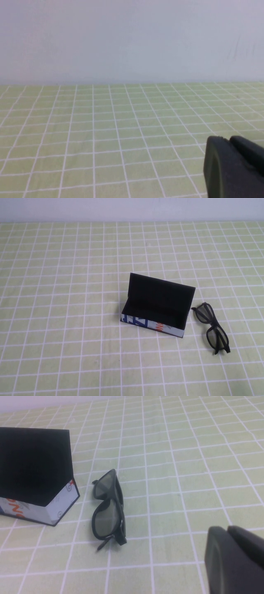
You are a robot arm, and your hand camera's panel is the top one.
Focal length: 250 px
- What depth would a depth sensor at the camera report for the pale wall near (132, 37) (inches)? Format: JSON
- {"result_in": 28.2}
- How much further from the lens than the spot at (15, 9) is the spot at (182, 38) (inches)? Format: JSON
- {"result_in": 4.0}
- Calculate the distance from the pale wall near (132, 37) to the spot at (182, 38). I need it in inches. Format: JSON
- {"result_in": 6.0}
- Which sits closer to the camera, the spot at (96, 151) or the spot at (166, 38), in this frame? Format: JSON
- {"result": "spot at (96, 151)"}
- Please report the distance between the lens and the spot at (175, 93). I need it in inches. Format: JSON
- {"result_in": 28.1}
